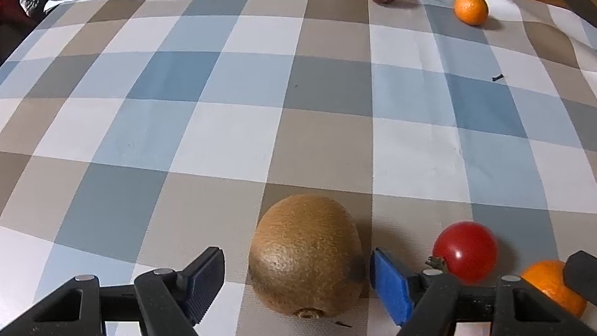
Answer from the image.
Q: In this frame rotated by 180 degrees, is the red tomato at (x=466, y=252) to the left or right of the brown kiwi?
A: left
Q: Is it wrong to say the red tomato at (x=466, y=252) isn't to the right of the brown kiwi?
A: yes
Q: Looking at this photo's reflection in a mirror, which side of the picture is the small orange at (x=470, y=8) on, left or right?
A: left
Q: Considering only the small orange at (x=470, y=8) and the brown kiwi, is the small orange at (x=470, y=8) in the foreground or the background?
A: the background
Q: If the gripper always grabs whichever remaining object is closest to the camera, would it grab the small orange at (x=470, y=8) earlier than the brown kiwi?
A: no
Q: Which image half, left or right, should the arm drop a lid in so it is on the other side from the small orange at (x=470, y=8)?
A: left
